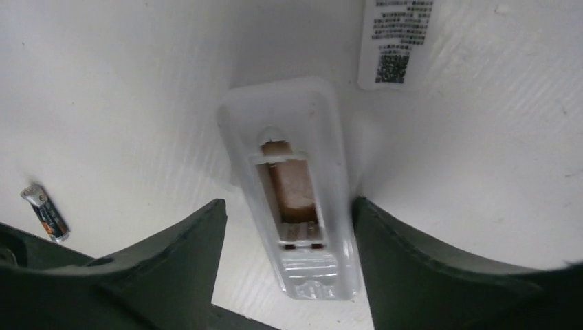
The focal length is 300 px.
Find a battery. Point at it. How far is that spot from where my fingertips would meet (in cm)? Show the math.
Where the fingertips would meet: at (289, 203), depth ≈ 14.9 cm
Battery: at (33, 194), depth ≈ 18.5 cm
Ahead = object depth − fingertip depth = 18.5 − 14.9 = 3.6 cm
Right of the fingertips ≈ -16.2 cm
Down from the fingertips ≈ -0.1 cm
Distance = √(ahead² + right² + down²) = √(3.6² + (-16.2)² + (-0.1)²) = 16.6 cm
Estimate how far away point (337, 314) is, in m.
0.217
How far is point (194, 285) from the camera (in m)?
0.100
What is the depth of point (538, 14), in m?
0.096
